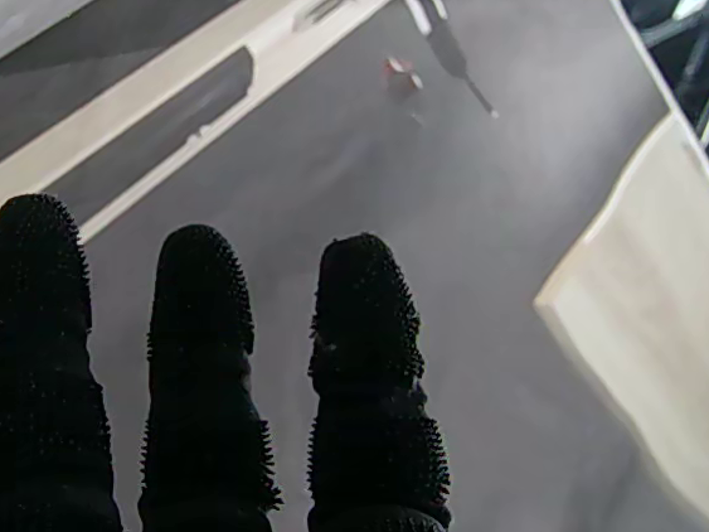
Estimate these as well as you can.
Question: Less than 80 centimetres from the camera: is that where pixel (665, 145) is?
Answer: no

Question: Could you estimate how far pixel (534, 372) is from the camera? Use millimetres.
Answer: 963 millimetres

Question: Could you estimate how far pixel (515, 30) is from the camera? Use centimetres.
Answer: 106.5 centimetres

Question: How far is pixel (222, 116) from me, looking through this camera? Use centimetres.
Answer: 70.0 centimetres

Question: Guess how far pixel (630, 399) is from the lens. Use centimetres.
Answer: 109.7 centimetres

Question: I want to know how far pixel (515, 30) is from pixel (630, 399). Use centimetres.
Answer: 55.5 centimetres

